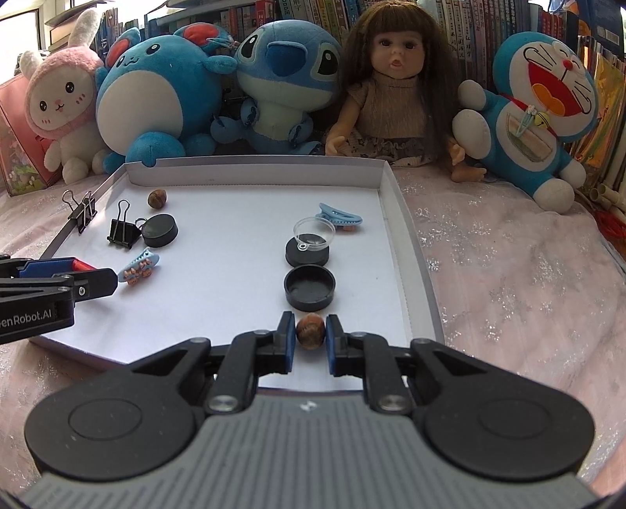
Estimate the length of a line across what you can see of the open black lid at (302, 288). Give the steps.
Real size ≈ 3.4 cm
Edge pixels: (284, 288), (335, 288)
Apparent size = 335 - 284 = 51 px
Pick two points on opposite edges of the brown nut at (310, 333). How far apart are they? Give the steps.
Real size ≈ 2.1 cm
Edge pixels: (310, 313), (310, 349)
Apparent size = 349 - 313 = 36 px
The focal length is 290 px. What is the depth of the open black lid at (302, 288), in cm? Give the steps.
Depth = focal length * real size / apparent size = 290 * 3.4 / 51 = 19.3 cm
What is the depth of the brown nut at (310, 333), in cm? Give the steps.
Depth = focal length * real size / apparent size = 290 * 2.1 / 36 = 16.9 cm
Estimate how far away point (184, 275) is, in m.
0.210
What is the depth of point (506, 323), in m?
0.167
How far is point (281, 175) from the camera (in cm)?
29.3
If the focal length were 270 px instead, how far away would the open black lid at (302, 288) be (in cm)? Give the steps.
Depth = focal length * real size / apparent size = 270 * 3.4 / 51 = 18.0 cm
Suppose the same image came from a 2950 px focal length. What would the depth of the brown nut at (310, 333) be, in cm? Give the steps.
Depth = focal length * real size / apparent size = 2950 * 2.1 / 36 = 172.1 cm
